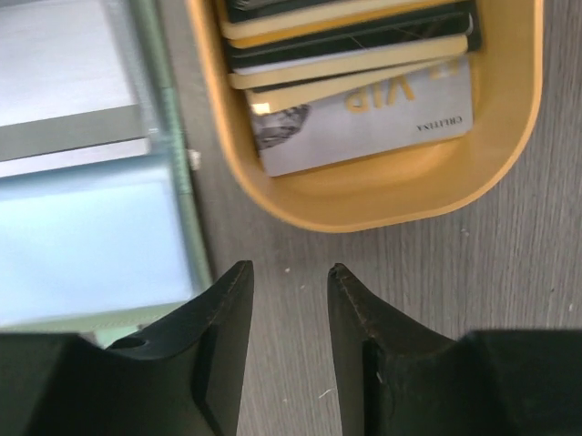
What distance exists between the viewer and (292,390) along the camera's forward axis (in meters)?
0.210

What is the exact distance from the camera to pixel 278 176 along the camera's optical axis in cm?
16.1

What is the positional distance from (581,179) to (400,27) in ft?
0.376

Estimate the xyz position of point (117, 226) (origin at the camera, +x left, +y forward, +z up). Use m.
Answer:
(0.070, 0.160, -0.003)

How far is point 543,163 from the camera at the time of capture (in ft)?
0.574

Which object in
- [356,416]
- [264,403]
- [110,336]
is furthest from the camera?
[264,403]

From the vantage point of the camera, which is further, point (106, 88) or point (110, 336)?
point (110, 336)

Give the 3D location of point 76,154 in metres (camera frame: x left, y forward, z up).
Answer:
(0.081, 0.148, 0.024)

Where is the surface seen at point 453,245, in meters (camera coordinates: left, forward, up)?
(-0.077, 0.186, -0.013)

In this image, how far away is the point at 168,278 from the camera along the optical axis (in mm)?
168

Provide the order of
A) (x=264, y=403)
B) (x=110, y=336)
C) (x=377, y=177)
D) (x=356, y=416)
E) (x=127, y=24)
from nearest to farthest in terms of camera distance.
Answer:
(x=356, y=416) < (x=127, y=24) < (x=377, y=177) < (x=110, y=336) < (x=264, y=403)

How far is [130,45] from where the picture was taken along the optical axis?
137 millimetres

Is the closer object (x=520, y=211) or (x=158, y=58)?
(x=158, y=58)

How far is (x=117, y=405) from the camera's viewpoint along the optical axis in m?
0.043

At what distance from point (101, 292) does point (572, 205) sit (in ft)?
0.713

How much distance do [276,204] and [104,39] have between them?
0.081 metres

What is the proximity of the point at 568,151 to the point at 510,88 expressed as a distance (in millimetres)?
66

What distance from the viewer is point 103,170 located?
5.97 inches

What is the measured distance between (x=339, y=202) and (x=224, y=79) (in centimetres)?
6.0

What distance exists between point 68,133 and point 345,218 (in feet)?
0.347

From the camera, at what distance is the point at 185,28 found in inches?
6.00

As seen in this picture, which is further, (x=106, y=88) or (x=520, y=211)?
(x=520, y=211)

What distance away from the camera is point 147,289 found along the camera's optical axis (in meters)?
0.169
